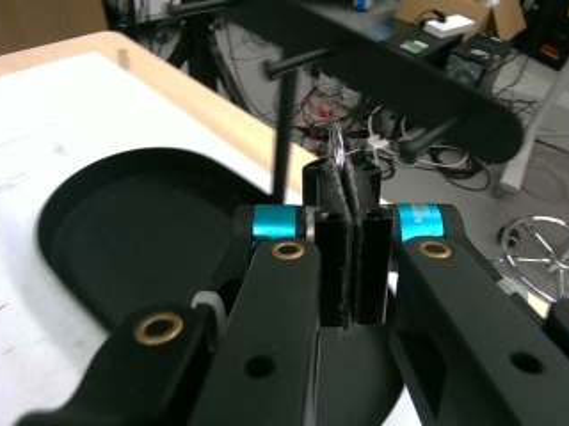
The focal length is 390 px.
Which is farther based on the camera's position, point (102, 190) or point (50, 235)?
point (102, 190)

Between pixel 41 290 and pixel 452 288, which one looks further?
pixel 41 290

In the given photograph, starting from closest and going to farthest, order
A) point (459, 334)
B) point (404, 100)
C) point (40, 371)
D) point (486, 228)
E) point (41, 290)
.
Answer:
point (459, 334), point (404, 100), point (40, 371), point (41, 290), point (486, 228)

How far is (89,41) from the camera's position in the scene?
1.870 feet

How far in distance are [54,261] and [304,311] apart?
0.29 meters

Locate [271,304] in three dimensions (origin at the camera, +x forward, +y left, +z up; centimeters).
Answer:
(6.2, 0.2, -1.5)

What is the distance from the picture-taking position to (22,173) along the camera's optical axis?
14.39 inches

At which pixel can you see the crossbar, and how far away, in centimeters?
[393,80], 16.6 centimeters

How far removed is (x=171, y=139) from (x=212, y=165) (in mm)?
94

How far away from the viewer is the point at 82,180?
332 millimetres

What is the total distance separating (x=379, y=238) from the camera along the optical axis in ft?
0.30

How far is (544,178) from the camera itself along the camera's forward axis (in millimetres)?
1464

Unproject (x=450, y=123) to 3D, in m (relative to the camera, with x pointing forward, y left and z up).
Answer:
(0.153, -0.067, 0.036)

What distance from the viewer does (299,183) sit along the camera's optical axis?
0.40 meters

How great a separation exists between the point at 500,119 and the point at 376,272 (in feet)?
0.32

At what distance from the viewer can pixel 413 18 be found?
2.14 meters

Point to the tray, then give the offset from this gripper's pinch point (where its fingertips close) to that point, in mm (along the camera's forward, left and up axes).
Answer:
[127, 233], offset (213, 144, -10)

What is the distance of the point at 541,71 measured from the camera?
6.726ft

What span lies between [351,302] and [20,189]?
357mm
